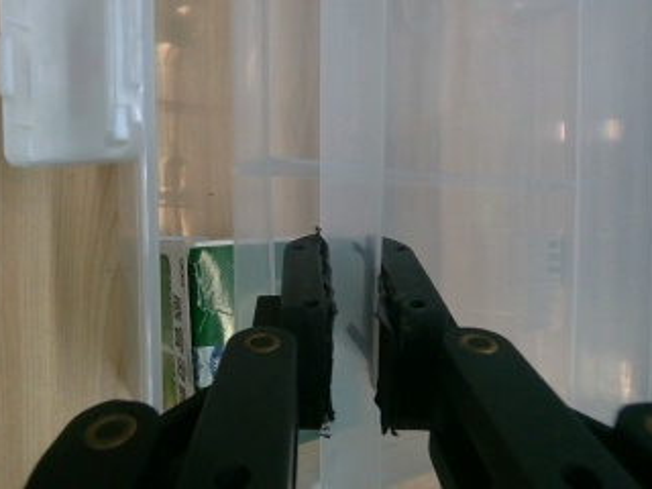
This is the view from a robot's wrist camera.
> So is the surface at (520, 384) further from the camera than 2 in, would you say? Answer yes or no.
yes
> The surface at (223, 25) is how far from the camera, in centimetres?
Estimated at 24 cm.
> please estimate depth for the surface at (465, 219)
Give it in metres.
The camera is 0.21 m from the surface at (465, 219).
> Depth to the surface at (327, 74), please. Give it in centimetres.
Estimated at 10 cm.
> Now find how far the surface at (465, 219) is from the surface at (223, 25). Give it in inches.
Just about 7 in.
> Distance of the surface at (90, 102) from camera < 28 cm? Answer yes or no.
yes
